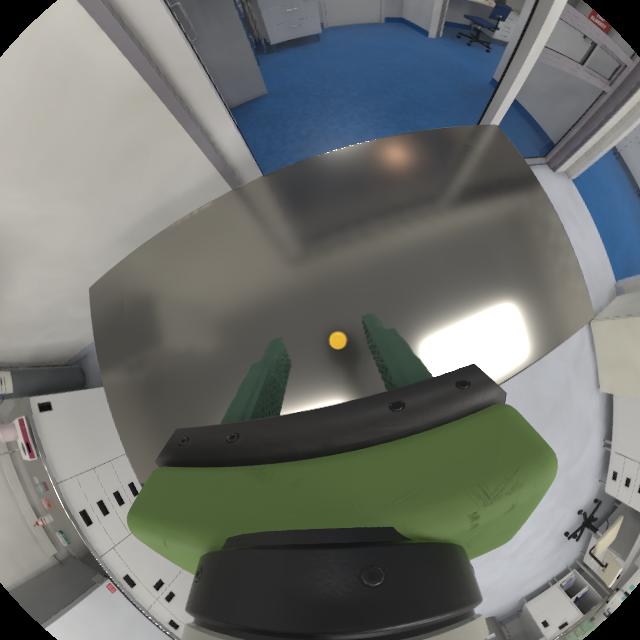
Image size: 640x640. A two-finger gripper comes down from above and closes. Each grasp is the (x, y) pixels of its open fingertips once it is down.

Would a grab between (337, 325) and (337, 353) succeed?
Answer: Yes

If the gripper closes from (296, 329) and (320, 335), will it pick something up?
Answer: No

